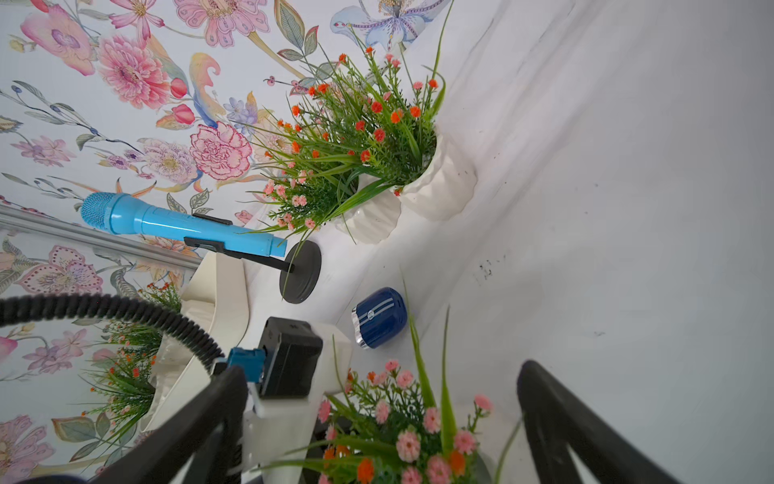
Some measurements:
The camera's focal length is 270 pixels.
How far are the gripper fingertips from the potted gypsophila located at (404, 442)?
A) 5.9 centimetres
B) 8.5 centimetres
C) 4.1 centimetres
A)

What is the fingertip distance to the small blue cylinder located at (380, 315)?
A) 6.5 centimetres
B) 12.0 centimetres
C) 22.4 centimetres
C)

Along the direction of approach, how far does the red-flowered gypsophila pot located at (439, 194) lie ahead of the tips?
A) 22.0 centimetres
B) 12.6 centimetres
A)

How far away is the blue microphone located at (114, 212) from the hand's fingertips?
A) 22.3 centimetres
B) 12.8 centimetres
C) 39.0 centimetres
C)

right of the claw: the red-flowered gypsophila pot located at (439, 194)?
A) Yes
B) No
A)

